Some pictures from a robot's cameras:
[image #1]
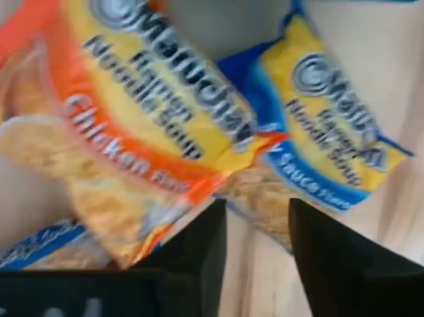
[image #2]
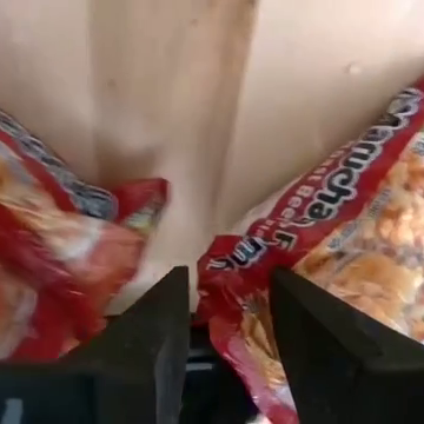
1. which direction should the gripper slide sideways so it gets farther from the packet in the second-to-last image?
Left.
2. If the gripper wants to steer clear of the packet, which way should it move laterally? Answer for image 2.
Left.
